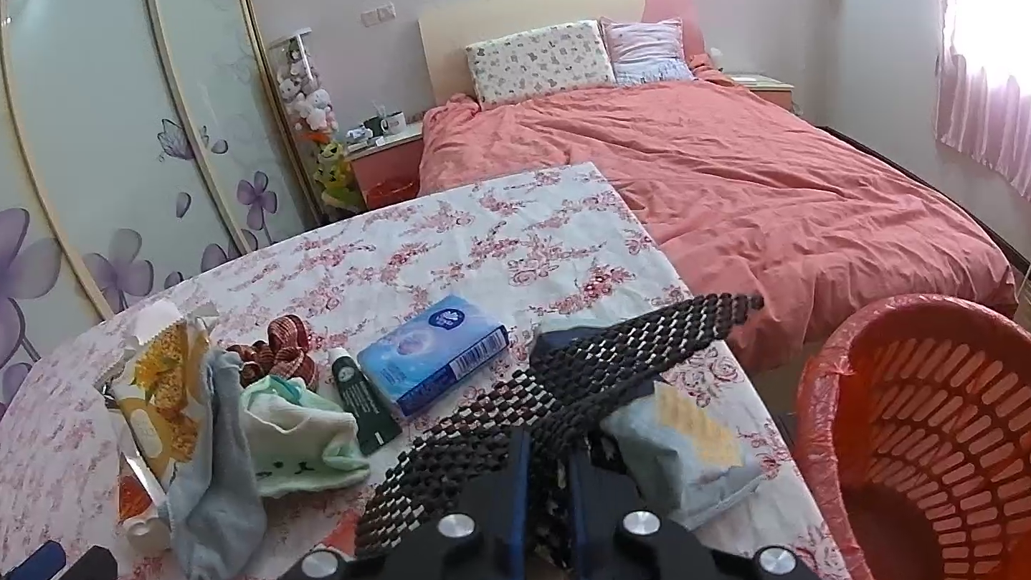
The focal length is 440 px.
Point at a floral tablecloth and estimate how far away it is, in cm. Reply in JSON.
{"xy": [419, 254], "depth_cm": 35.3}
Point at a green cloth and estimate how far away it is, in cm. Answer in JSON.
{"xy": [298, 441], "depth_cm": 17.1}
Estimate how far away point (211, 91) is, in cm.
127.2
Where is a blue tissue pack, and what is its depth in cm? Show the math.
Pixel: (434, 353)
Edges: (378, 390), (486, 312)
Size in pixels = sqrt((486 - 378)^2 + (390 - 312)^2) = 133 px
Actual size: about 7.4 cm
Distance from the camera = focal length * actual size / size in pixels = 440 * 7.4 / 133 = 24.5 cm
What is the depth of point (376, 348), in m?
0.238
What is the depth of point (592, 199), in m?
0.381
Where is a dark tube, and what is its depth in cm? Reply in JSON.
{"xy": [360, 401], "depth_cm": 22.5}
